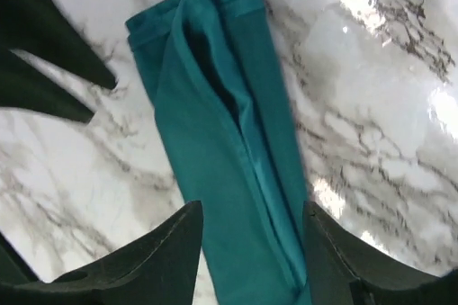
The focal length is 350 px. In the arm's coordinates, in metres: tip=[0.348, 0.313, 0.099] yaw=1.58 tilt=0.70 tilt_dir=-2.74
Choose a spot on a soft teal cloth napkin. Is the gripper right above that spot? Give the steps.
Soft teal cloth napkin: at (202, 46)
Where the gripper would land: (293, 167)
Error right in the picture ≈ -0.047 m
Error up in the picture ≈ 0.071 m
Picture right, in the arm's axes = (cos(yaw), sin(yaw)) = (cos(1.58), sin(1.58)) = (-0.009, 1.000)
Picture up, in the arm's axes = (-sin(yaw), cos(yaw)) = (-1.000, -0.009)
Move = error right × picture right + error up × picture up = -0.047 × (-0.009, 1.000) + 0.071 × (-1.000, -0.009) = (-0.071, -0.048) m
Goal = tip + move = (0.348, 0.313) + (-0.071, -0.048) = (0.277, 0.265) m
Distance to move = √((-0.071)² + (-0.048)²) = 0.086 m
Lined up (within 0.02 m)? 0.086 ≥ 0.02, so no
